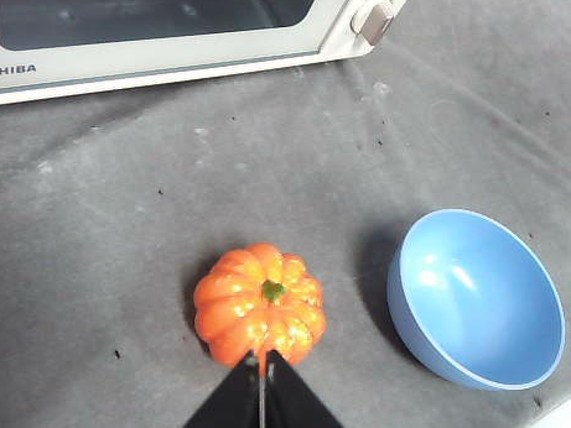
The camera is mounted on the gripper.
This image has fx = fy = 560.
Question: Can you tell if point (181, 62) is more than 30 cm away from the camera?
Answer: yes

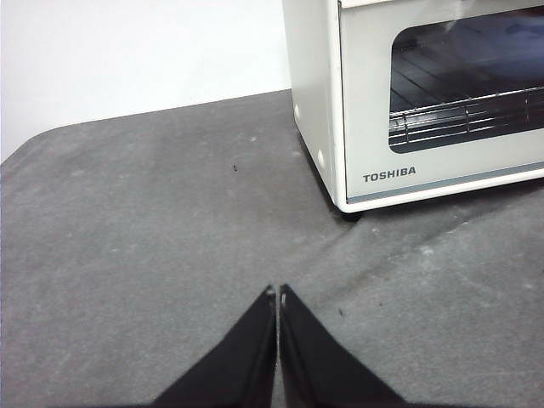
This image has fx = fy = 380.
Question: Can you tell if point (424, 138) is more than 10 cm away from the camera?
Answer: yes

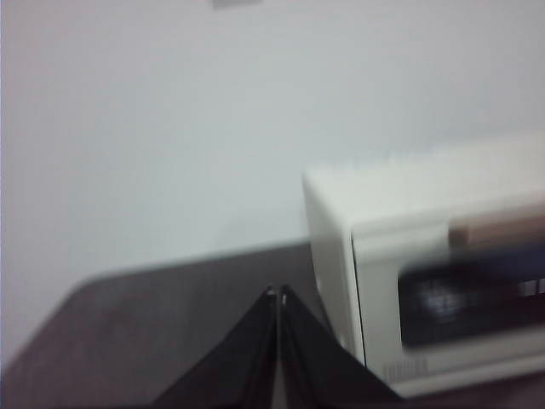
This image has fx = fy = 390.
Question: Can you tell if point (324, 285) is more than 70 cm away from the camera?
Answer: no

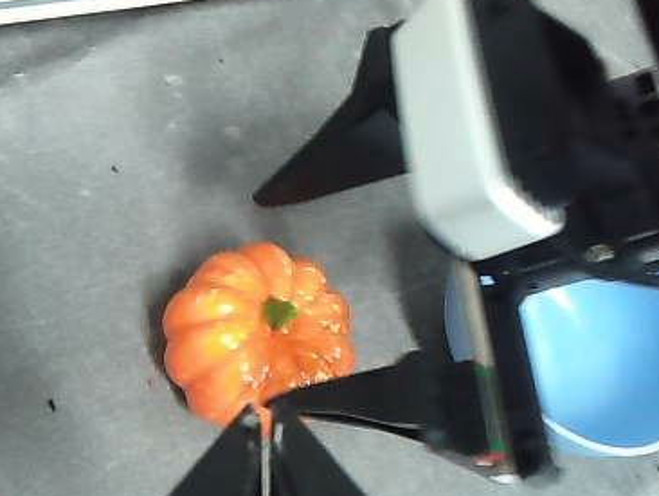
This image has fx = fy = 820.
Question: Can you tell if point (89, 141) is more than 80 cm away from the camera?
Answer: no

